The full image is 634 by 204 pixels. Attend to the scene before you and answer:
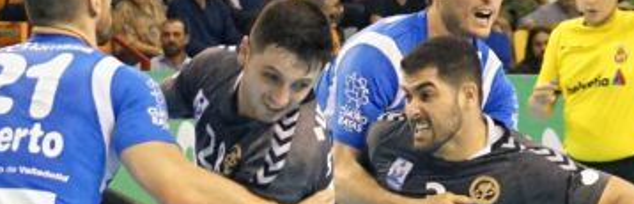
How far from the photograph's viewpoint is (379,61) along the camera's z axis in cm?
688

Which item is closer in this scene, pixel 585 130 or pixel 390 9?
pixel 585 130

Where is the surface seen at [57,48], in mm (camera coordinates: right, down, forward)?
(-587, -120, 4583)

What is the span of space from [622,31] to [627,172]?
74cm

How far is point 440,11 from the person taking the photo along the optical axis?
7190 millimetres

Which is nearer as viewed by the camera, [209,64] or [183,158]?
[183,158]

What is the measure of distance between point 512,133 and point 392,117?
1.51ft

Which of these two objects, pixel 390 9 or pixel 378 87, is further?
pixel 390 9

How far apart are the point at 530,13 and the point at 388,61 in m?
12.9

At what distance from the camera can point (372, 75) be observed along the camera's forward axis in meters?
6.86

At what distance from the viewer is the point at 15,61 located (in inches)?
180

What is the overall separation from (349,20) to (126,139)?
14227 millimetres

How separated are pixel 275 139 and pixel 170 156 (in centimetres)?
116

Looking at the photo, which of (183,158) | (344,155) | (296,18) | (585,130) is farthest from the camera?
(585,130)

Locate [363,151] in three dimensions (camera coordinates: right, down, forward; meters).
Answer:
(0.16, 0.16, 6.69)

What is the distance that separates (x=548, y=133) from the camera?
657 inches

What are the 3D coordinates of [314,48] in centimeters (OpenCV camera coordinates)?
(-1, -14, 537)

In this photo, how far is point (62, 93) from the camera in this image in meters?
4.48

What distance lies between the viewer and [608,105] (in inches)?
402

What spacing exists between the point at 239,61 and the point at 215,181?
47.9 inches

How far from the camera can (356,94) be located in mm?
6796

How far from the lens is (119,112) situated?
4.51 meters

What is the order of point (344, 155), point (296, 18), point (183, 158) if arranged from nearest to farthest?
point (183, 158)
point (296, 18)
point (344, 155)
